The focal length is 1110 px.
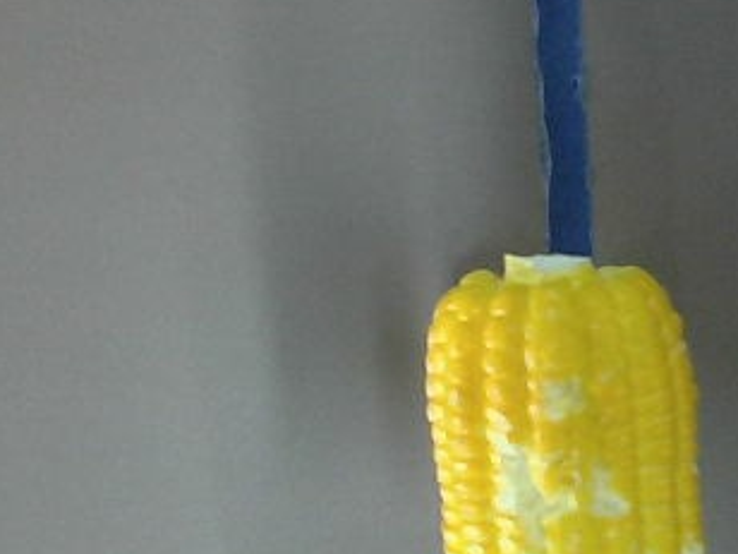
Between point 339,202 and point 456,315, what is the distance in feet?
0.161

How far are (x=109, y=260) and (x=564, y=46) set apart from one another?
10.8 cm

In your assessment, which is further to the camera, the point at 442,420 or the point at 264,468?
the point at 264,468

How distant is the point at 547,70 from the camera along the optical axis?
0.754ft

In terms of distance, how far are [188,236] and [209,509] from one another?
2.40 inches

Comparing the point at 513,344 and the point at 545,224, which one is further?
the point at 545,224

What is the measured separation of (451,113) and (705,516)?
0.103 m

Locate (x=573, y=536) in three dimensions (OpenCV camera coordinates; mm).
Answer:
(36, 46, 191)

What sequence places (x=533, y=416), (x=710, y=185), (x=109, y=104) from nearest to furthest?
(x=533, y=416) → (x=710, y=185) → (x=109, y=104)

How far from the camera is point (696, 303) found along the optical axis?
0.229 meters

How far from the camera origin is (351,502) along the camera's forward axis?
0.812 feet

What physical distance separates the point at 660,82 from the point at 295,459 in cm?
11.3

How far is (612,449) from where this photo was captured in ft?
0.624

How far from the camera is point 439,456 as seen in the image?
0.209 m

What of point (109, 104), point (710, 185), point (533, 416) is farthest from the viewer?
point (109, 104)

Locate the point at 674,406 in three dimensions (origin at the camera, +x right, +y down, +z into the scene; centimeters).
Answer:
(5.5, 2.3, 19.4)

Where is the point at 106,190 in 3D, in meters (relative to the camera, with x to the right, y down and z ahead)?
(-0.055, -0.018, 0.250)

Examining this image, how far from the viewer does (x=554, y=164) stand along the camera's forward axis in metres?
0.232

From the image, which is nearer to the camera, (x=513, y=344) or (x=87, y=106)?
(x=513, y=344)

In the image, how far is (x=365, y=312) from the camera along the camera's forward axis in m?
0.242

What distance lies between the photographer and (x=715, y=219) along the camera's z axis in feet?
0.744

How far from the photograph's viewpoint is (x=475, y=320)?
0.199 m

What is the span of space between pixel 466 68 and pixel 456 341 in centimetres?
6.4
